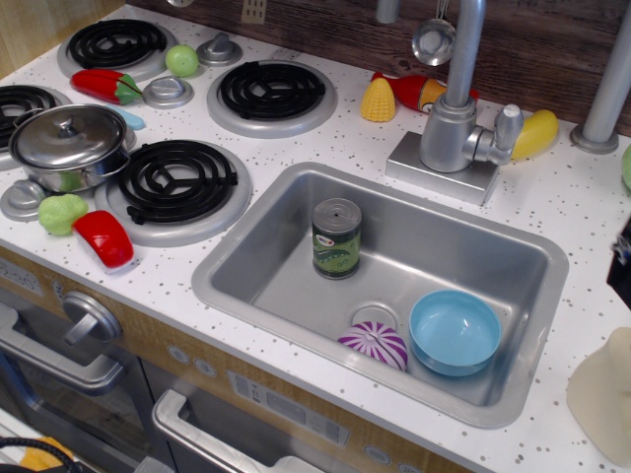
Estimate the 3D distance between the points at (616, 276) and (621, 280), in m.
0.003
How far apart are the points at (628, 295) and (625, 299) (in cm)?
0.3
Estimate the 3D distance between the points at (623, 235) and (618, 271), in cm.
3.8
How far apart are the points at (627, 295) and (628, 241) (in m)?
0.045
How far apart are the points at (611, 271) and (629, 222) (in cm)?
3.2
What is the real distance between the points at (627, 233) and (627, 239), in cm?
0.4
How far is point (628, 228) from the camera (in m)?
0.259
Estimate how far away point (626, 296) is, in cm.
28.2
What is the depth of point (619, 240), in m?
0.252
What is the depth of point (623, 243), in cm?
25.0
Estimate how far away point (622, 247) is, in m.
0.251
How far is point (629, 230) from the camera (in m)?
0.259
